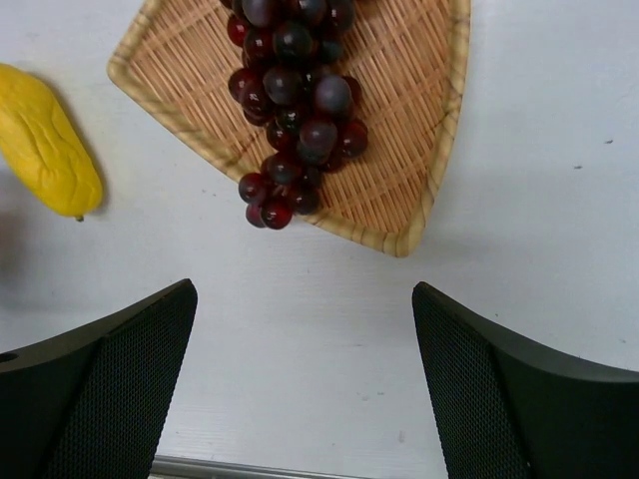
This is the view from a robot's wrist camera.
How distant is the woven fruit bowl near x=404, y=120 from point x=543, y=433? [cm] About 21 cm, straight-line.
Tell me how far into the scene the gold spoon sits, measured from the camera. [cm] This image doesn't seem to have a gold spoon in it.
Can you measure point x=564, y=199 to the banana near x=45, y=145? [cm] 37 cm or so.
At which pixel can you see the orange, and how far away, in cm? I'd need a view that shows the orange, and this one doesn't.
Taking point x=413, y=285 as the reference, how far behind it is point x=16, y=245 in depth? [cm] My estimate is 6 cm.
